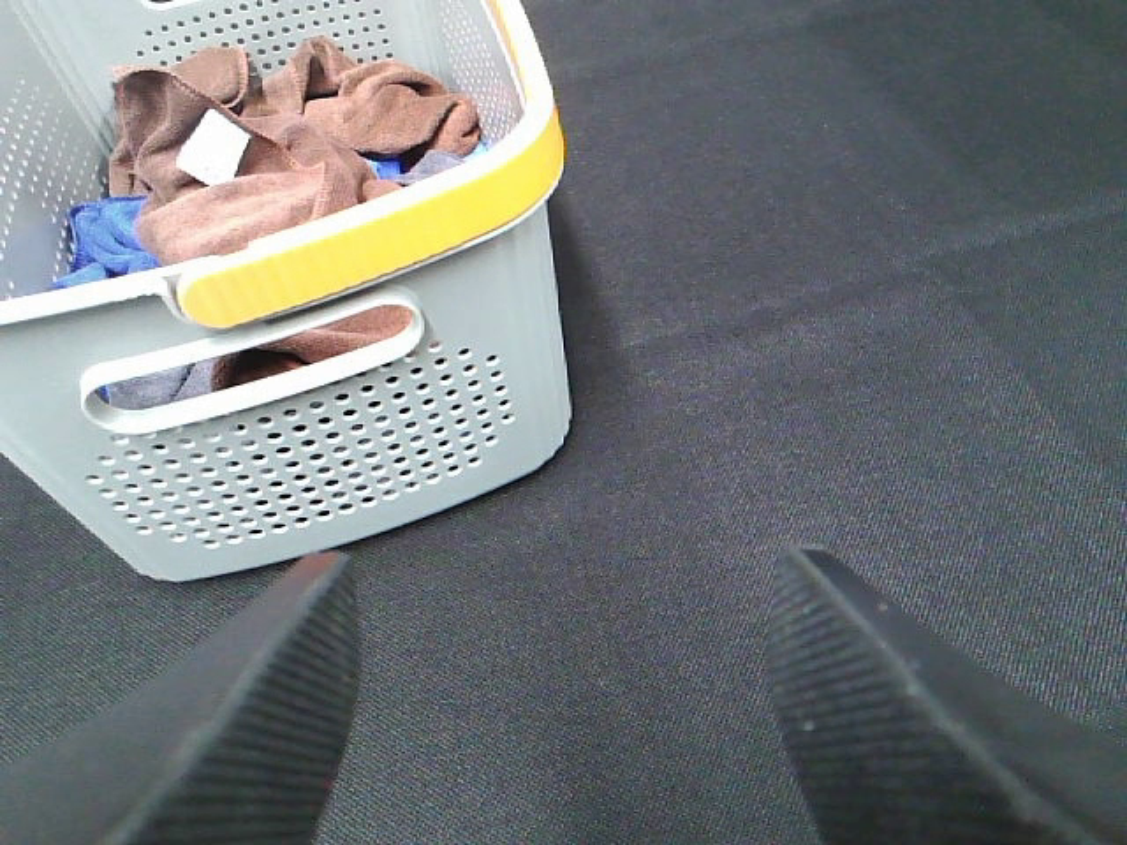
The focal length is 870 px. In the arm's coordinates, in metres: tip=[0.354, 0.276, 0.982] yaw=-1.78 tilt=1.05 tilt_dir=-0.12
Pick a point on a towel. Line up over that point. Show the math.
Towel: at (300, 175)
Where the gripper would land: below the image
Error right in the image ≈ -0.155 m
Error up in the image ≈ 0.316 m
Image right, in the arm's axes = (cos(yaw), sin(yaw)) = (cos(-1.78), sin(-1.78)) = (-0.208, -0.978)
Image up, in the arm's axes = (-sin(yaw), cos(yaw)) = (0.978, -0.208)
Move = error right * image right + error up * image up = -0.155 * (-0.208, -0.978) + 0.316 * (0.978, -0.208) = (0.341, 0.086) m
Goal = tip + move = (0.354, 0.276) + (0.341, 0.086) = (0.695, 0.362) m
Distance to move = sqrt(0.341^2 + 0.086^2) = 0.352 m
Lined up before the move (within 0.02 m)? 0.352 >= 0.02, so no
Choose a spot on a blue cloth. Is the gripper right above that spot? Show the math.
Blue cloth: at (99, 238)
Where the gripper would land: below the image
Error right in the image ≈ -0.275 m
Error up in the image ≈ 0.309 m
Image right, in the arm's axes = (cos(yaw), sin(yaw)) = (cos(-1.78), sin(-1.78)) = (-0.208, -0.978)
Image up, in the arm's axes = (-sin(yaw), cos(yaw)) = (0.978, -0.208)
Move = error right * image right + error up * image up = -0.275 * (-0.208, -0.978) + 0.309 * (0.978, -0.208) = (0.359, 0.205) m
Goal = tip + move = (0.354, 0.276) + (0.359, 0.205) = (0.713, 0.481) m
Distance to move = sqrt(0.359^2 + 0.205^2) = 0.413 m
Lined up (within 0.02 m)? 0.413 >= 0.02, so no
